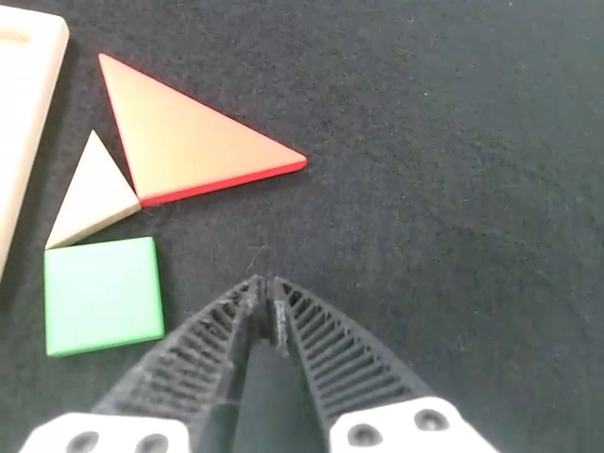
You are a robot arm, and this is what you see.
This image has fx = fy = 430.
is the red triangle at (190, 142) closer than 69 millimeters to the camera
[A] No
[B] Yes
[A]
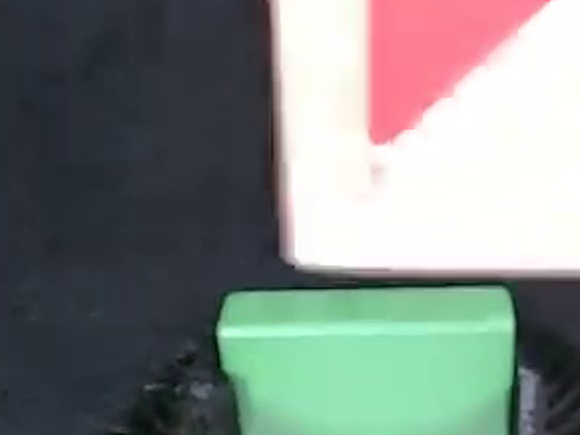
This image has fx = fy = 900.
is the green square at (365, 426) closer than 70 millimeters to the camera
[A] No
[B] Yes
[A]
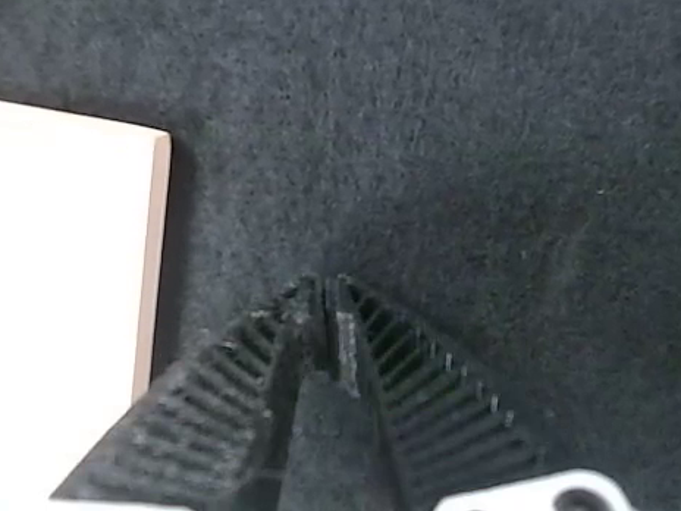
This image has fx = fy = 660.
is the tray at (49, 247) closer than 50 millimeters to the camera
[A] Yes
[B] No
[B]
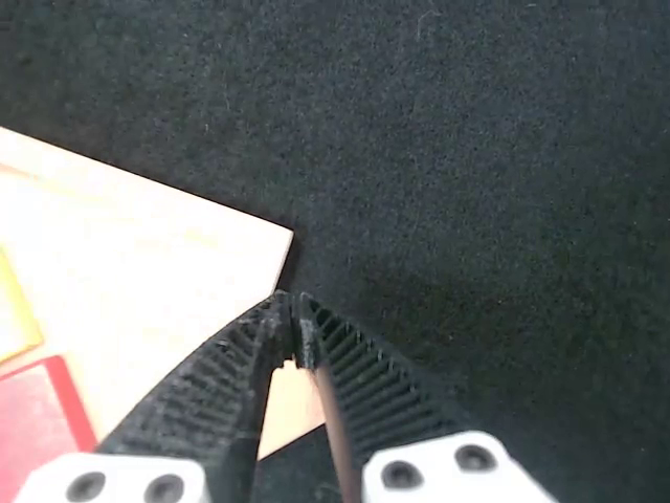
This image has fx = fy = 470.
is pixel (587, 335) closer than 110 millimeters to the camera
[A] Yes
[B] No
[B]
